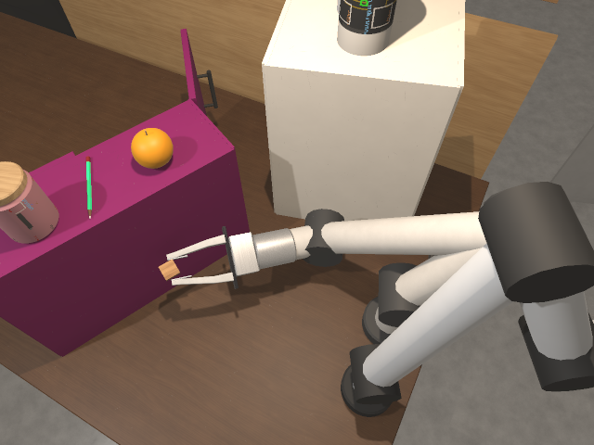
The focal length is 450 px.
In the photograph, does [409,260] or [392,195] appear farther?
[409,260]

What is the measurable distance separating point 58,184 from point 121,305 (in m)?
0.291

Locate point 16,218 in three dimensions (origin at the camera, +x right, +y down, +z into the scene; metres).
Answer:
(-0.412, -0.006, 0.638)

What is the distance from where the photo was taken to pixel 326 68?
2.402 feet

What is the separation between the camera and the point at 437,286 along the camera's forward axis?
2.352ft

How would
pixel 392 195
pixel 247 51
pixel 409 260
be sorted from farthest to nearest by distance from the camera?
pixel 247 51 → pixel 409 260 → pixel 392 195

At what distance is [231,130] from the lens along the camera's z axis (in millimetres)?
1267

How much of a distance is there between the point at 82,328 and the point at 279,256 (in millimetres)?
429

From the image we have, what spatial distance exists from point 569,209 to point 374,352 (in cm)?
40.6

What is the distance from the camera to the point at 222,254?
3.394ft

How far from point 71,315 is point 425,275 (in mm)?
654

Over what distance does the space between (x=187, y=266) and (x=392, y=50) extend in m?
0.597

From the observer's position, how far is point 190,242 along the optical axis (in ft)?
3.016

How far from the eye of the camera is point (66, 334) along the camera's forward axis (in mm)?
869

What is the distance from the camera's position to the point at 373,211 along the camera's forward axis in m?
1.017

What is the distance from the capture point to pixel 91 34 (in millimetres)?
2050

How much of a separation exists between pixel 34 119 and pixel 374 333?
45.19 inches

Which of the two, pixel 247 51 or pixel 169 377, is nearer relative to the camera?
pixel 169 377

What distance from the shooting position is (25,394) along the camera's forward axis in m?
1.769

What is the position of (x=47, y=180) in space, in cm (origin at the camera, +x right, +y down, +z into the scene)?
(-43.8, -7.4, 76.6)

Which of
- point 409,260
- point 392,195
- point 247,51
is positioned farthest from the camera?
point 247,51

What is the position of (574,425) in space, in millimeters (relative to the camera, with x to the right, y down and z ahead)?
(1032, 758, 1719)
